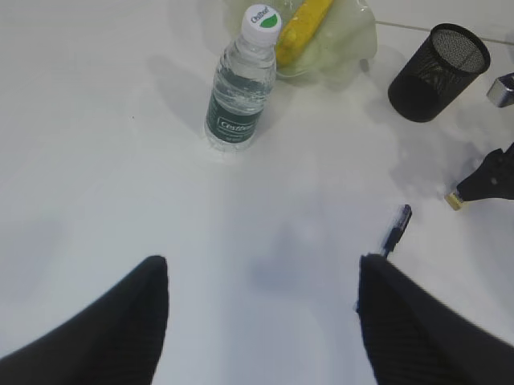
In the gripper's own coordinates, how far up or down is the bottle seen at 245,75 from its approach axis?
Up: 3.2 centimetres.
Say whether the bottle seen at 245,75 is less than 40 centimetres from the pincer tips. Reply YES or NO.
YES.
